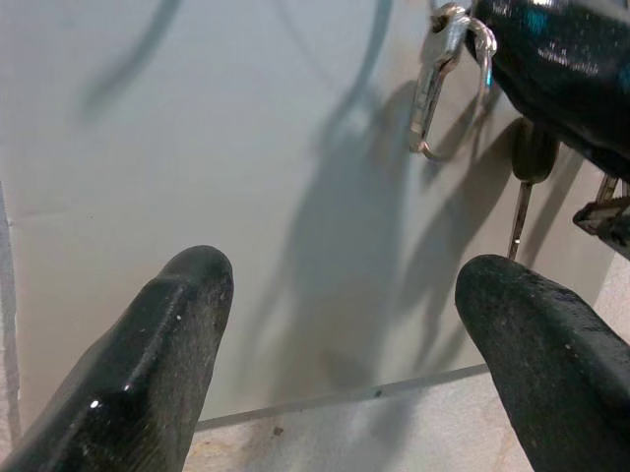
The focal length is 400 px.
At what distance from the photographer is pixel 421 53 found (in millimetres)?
131

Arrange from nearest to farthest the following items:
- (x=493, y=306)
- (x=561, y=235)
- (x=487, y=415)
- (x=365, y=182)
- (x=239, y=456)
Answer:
(x=493, y=306) < (x=365, y=182) < (x=239, y=456) < (x=561, y=235) < (x=487, y=415)

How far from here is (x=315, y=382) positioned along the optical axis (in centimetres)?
16.8

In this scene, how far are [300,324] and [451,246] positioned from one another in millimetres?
71

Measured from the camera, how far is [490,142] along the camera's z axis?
157mm

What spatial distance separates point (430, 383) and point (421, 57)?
154 mm

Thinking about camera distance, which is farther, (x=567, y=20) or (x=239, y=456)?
(x=239, y=456)

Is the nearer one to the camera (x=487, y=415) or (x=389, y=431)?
(x=389, y=431)

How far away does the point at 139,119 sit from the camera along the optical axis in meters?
0.11

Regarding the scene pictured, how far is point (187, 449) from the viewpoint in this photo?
0.08 meters

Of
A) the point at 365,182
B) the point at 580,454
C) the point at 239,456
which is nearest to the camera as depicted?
the point at 580,454

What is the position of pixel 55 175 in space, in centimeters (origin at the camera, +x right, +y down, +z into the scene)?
(-6.8, -1.5, 10.3)

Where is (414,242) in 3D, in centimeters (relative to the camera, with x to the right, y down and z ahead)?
(3.8, 0.4, 16.0)

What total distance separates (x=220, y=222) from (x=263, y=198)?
1.5cm

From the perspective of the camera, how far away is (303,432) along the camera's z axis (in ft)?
0.58

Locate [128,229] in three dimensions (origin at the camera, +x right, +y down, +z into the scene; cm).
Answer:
(-5.5, -0.1, 11.4)

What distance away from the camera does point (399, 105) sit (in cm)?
13.5

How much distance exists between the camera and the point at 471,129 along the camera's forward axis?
151 mm

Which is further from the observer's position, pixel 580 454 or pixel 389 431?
pixel 389 431

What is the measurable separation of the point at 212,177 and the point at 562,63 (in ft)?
0.32

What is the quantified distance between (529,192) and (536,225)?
2.1 cm

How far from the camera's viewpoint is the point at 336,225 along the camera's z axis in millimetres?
142

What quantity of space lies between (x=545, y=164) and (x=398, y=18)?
82 mm
